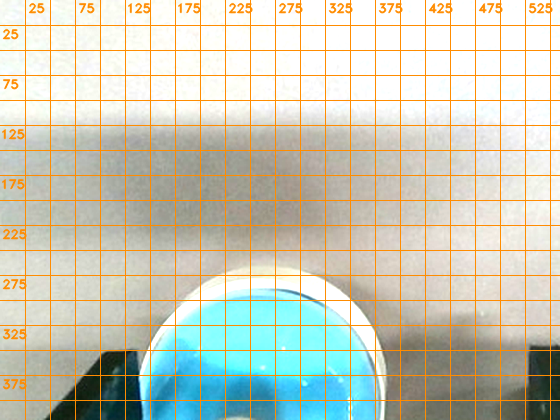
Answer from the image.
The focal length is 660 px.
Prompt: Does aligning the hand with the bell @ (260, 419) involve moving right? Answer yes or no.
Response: no

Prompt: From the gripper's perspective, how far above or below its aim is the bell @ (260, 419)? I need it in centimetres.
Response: Go 0.2 centimeters down.

